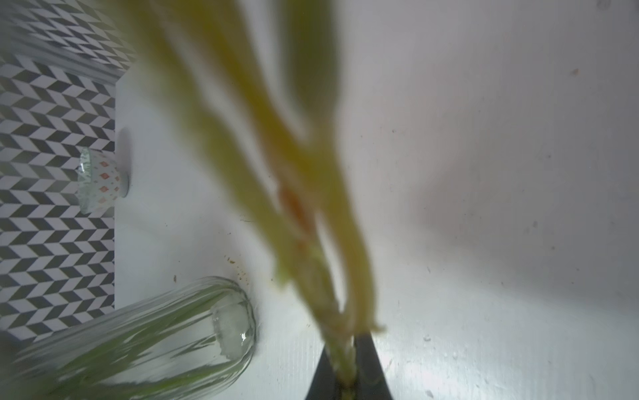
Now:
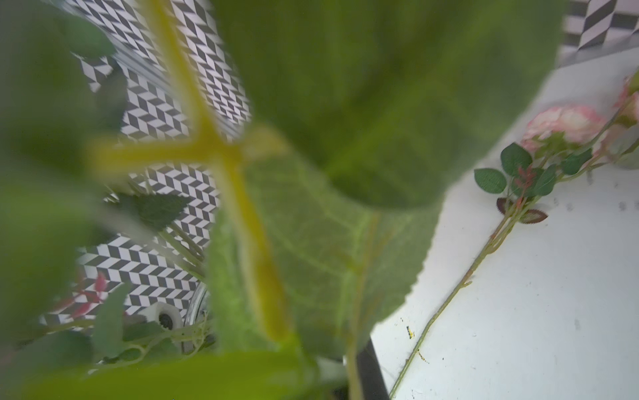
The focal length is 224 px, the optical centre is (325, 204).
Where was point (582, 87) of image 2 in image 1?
out of view
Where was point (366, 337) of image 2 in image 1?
moved
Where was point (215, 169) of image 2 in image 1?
moved
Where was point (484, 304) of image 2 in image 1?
[468, 286]
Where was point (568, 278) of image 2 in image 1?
out of view
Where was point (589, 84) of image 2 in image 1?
out of view
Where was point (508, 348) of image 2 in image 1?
[523, 374]
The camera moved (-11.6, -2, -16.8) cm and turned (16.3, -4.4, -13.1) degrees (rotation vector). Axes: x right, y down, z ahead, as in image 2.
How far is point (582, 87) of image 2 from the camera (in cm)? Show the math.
In image 1: out of view, so can't triangulate
Depth by eye ~ 28.9 cm
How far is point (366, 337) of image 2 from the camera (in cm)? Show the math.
In image 1: it moved, so can't triangulate
Depth by eye ~ 7.8 cm
